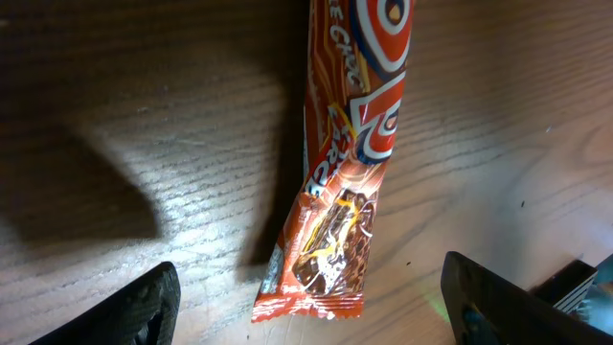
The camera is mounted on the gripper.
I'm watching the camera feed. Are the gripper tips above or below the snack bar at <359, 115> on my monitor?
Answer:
Below
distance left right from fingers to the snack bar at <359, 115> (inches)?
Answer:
Right 0.7in
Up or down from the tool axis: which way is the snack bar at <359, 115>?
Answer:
Up
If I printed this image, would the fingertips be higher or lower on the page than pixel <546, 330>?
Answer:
Higher
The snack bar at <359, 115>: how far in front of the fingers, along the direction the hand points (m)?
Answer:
0.019m
